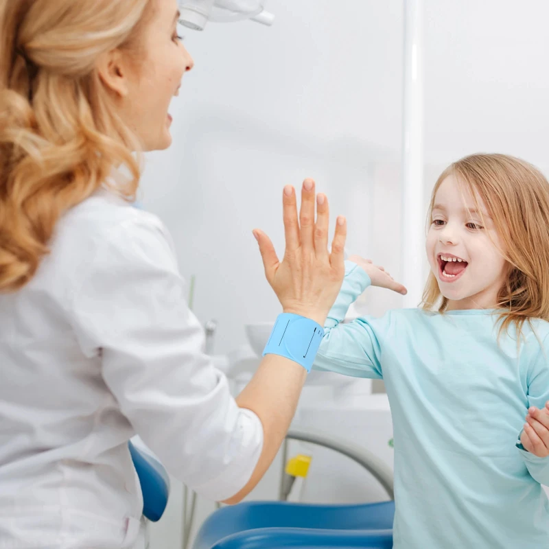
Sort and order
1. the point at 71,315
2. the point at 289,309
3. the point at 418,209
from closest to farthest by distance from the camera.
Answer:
1. the point at 71,315
2. the point at 289,309
3. the point at 418,209

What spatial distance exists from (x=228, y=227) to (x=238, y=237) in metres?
0.05

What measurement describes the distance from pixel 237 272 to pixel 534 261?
128 cm

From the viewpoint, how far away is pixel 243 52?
2271 millimetres

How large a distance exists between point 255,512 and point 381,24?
5.31ft

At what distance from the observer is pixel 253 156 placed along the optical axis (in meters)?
2.22

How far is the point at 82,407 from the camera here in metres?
0.65

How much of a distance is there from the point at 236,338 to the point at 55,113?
161 cm

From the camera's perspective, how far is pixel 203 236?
2230mm

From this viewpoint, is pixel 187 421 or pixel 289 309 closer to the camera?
pixel 187 421

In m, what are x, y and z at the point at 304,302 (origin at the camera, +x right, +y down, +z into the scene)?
(0.04, 0.04, 0.82)

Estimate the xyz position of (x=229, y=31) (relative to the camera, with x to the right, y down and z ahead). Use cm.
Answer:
(-17, -92, 229)

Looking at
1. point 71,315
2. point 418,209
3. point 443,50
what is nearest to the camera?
point 71,315

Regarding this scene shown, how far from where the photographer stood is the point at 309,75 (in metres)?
2.17

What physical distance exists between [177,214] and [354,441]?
3.61ft

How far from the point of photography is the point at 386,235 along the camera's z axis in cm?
203

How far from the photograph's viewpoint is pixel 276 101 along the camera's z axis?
2.21 m

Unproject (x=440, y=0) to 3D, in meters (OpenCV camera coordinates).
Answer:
(0.54, -0.90, 1.98)

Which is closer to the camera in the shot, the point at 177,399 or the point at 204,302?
the point at 177,399

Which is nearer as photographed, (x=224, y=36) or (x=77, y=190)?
(x=77, y=190)

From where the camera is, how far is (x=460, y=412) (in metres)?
1.02

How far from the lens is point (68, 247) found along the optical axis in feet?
2.00

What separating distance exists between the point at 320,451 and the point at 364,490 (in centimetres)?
15
